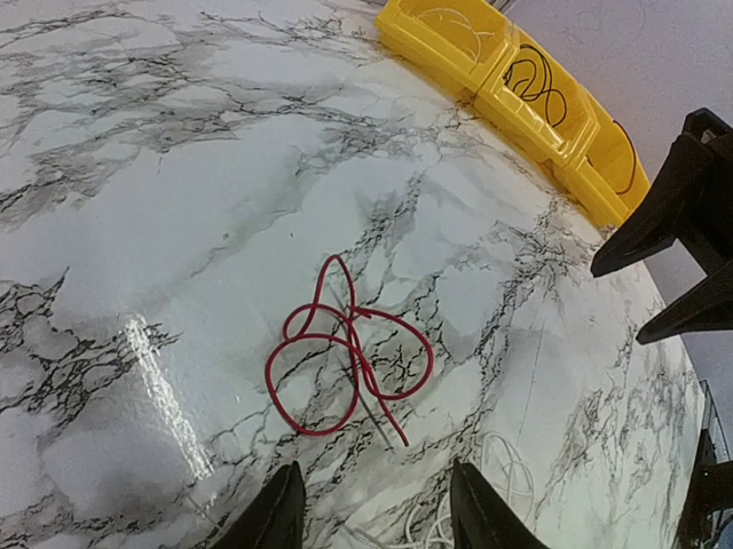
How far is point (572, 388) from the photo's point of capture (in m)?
0.254

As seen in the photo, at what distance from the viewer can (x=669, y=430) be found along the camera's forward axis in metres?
0.319

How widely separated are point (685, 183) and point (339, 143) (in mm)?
201

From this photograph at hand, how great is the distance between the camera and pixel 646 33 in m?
0.387

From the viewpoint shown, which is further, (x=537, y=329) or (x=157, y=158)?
(x=537, y=329)

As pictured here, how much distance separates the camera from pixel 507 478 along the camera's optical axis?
19.1cm

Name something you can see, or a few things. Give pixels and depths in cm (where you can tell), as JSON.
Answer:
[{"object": "yellow bins", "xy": [418, 41], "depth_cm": 31.2}, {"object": "red cable", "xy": [344, 370]}]

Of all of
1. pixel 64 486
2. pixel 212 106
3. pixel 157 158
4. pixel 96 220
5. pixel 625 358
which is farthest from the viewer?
pixel 625 358

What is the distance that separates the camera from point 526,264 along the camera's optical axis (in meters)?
0.287

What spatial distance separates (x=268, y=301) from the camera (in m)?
0.171

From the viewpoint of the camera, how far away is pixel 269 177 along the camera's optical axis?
20.1 cm

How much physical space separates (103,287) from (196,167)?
0.263 ft

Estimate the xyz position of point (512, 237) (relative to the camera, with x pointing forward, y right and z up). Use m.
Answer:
(0.294, 0.111, 0.036)

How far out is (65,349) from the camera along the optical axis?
11.6cm

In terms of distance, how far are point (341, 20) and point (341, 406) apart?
0.363 metres

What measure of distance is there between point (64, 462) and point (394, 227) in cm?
20.7

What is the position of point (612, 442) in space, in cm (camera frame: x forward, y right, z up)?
(25.4, 19.3, -13.0)

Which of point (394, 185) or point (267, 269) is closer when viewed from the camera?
point (267, 269)
